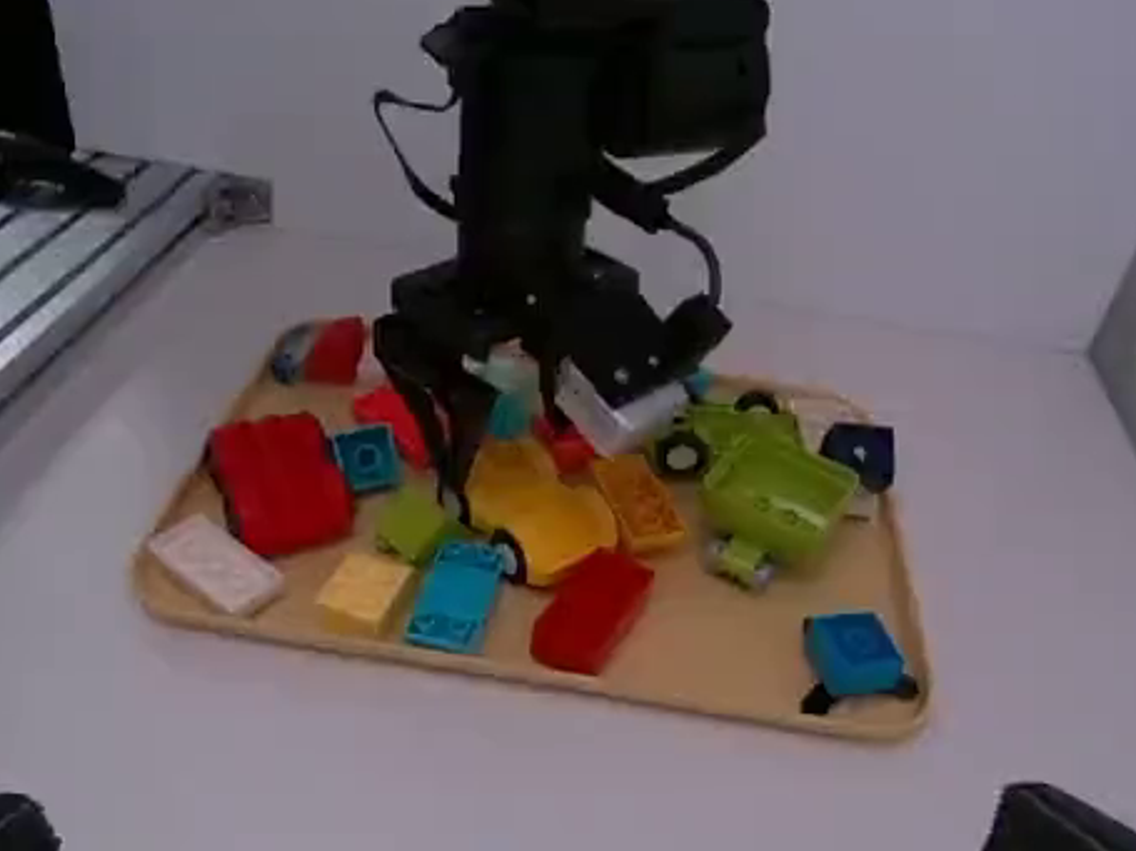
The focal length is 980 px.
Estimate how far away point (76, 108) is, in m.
0.740
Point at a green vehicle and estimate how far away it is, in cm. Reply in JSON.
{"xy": [777, 497], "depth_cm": 49.7}
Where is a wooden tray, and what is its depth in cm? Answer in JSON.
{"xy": [715, 685], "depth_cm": 44.8}
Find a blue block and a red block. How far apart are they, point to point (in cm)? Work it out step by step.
Blue block: at (458, 595), depth ≈ 45.1 cm
Red block: at (590, 610), depth ≈ 44.7 cm
Offset in the image plane ≈ 6.1 cm
Depth offset = 45.1 - 44.7 = 0.4 cm
Distance = sqrt(offset in the image plane^2 + depth offset^2) = sqrt(6.1^2 + 0.4^2) = 6.1 cm
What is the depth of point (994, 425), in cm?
63.5
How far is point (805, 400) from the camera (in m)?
0.627
